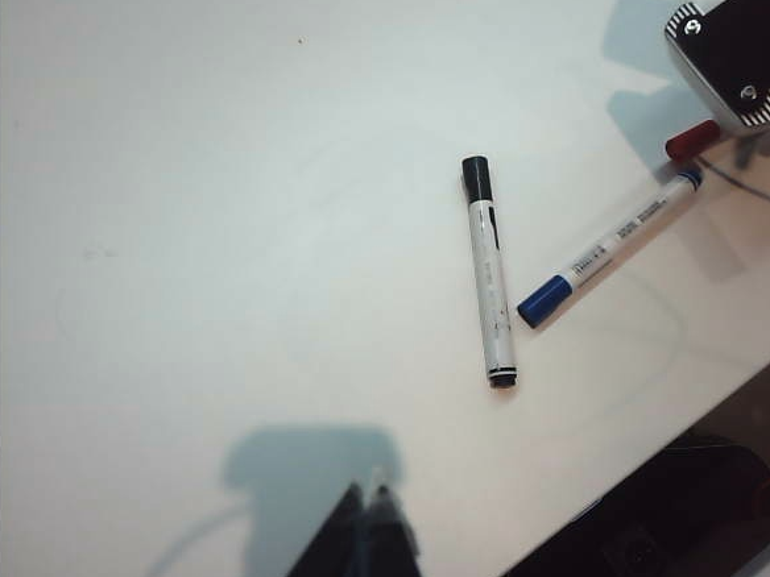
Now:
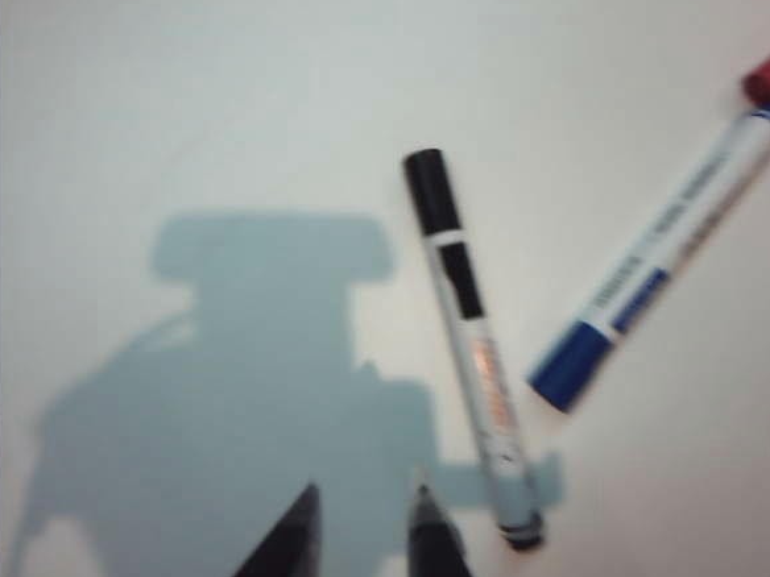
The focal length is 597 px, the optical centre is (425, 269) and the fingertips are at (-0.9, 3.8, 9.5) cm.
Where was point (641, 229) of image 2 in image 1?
[608, 233]
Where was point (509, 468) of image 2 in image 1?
[500, 333]
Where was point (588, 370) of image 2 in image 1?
[556, 305]
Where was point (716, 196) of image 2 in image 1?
[657, 221]
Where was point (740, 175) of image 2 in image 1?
[672, 210]
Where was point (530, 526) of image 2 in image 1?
[509, 369]
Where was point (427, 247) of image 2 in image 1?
[470, 209]
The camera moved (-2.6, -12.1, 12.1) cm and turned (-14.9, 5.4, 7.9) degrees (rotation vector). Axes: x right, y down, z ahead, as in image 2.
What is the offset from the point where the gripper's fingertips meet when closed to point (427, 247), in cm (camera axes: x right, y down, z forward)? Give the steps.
In image 1: (470, 209)
Lens distortion: small
With the camera's turn undone = (470, 209) rotated by (14.9, -5.4, -7.9) degrees = (394, 43)
Disparity in y = 43 - 247 = -204 px
Pixels from centre = 43 - 269 = -226 px
Depth = (focal length × move down - pixels from centre × move ahead) / disparity = (597 × (-12.1) - (-226) × 12.1) / (-204) = (-7223.7 - (-2734.6)) / (-204) = -4489.1 / (-204) = 22.0 cm
Right of the camera = (x - centre x) × depth / focal length = (427 - 425) × 22.0 / 597 = 0.1 cm
Down from the camera = (y - centre y) × depth / focal length = (247 - 269) × 22.0 / 597 = -0.8 cm
From the fingertips = (right, down, depth) - fingertips = (0.1, -0.8, 22.0) - (-0.9, 3.8, 9.5) = (1.0, -4.6, 12.5) cm
Is that point where the fingertips would close? no
